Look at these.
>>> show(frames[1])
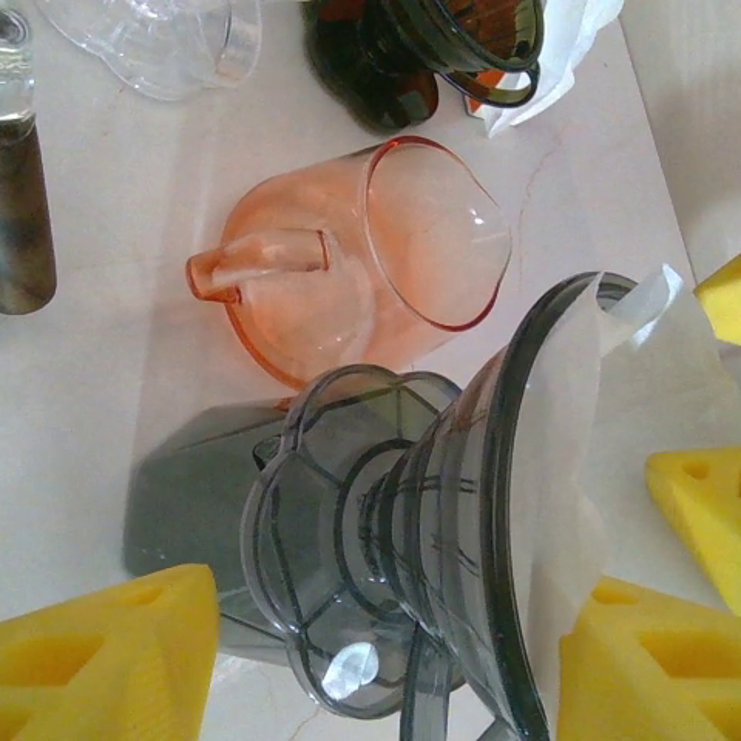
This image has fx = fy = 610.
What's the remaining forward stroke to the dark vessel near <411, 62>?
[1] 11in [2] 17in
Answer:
1
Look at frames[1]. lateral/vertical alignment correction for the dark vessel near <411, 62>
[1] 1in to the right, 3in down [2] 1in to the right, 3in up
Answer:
2
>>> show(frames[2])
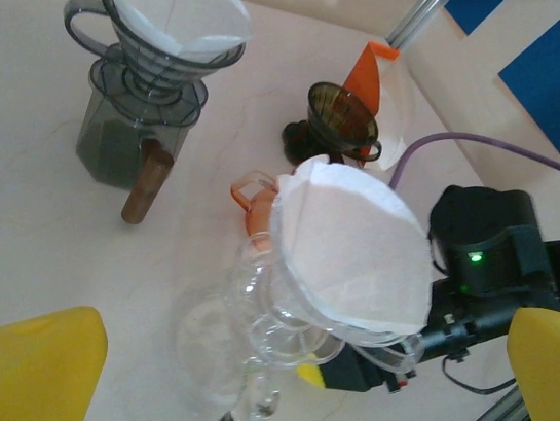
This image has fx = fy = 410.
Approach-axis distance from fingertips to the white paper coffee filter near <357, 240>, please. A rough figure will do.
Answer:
5in.
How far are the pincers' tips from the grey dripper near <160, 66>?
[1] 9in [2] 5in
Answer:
1
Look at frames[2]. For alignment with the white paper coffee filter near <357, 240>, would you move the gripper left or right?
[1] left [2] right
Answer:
2
